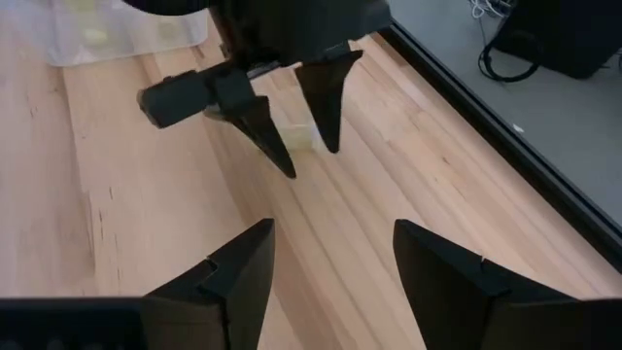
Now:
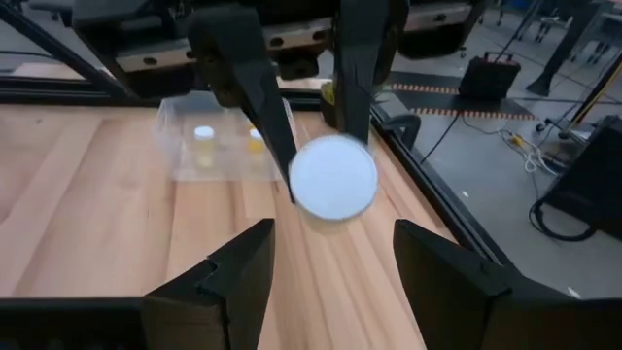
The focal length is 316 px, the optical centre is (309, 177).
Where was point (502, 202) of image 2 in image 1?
[453, 55]
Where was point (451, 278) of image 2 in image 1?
on the gripper
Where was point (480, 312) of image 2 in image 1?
on the gripper
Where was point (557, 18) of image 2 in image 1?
out of view
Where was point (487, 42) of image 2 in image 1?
out of view
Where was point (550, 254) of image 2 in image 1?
[498, 97]
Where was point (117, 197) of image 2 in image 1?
out of view
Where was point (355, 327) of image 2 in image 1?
[325, 183]
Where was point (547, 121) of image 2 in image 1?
out of view
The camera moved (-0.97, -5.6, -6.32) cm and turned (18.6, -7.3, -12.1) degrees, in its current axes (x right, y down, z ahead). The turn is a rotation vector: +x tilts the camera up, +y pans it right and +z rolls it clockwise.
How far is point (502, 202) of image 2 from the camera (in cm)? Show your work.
Same point in image 1: (453, 55)
Lens distortion: small
Corrected for the turn = (453, 55) rotated by (-18.6, 7.3, 12.1) degrees = (508, 195)
Disparity in y = 195 - 202 = -7 px, too small to triangulate
Depth by eye ≈ 202.2 cm
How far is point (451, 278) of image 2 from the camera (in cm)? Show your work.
Same point in image 1: it moves with the camera, so can't triangulate
Depth by eye ≈ 7.2 cm
